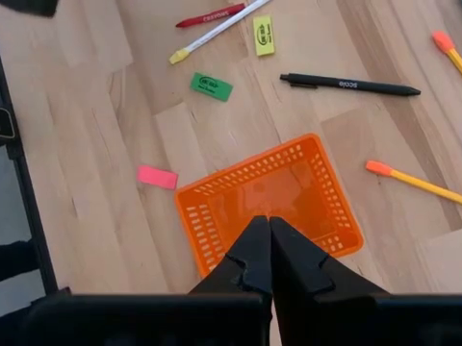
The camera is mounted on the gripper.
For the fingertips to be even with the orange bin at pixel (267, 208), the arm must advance 21.7cm.
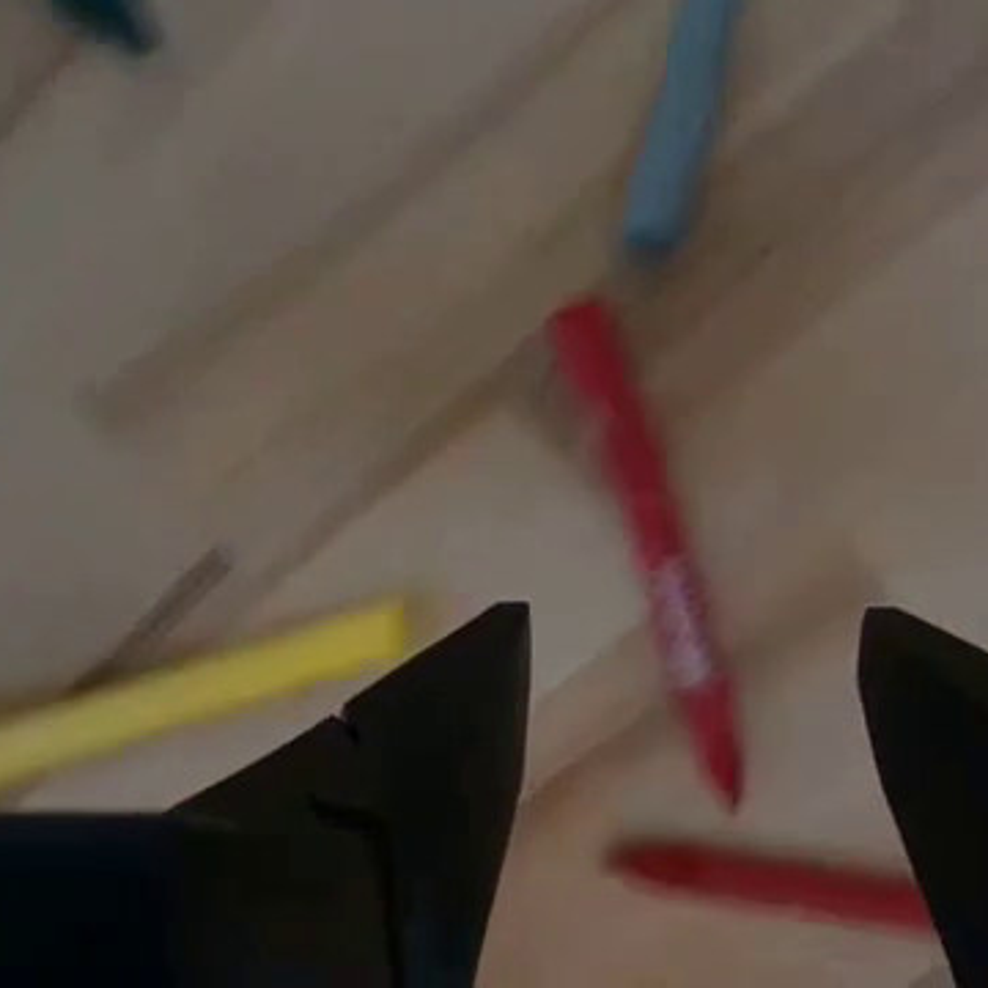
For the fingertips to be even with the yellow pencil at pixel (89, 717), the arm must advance 2.4cm.
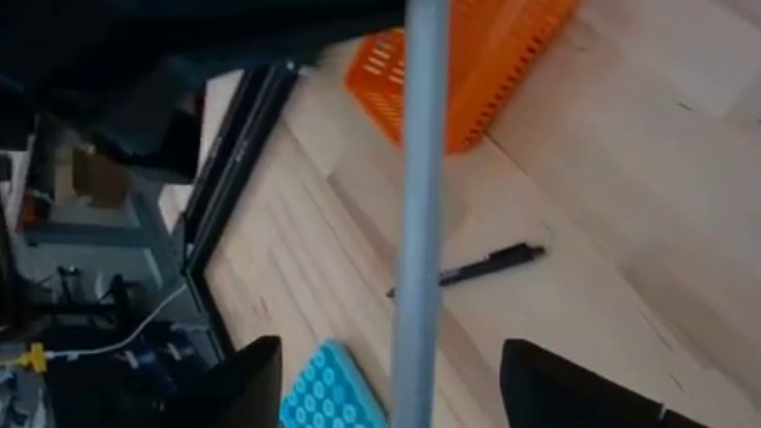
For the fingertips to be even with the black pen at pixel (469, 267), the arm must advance 27.9cm.
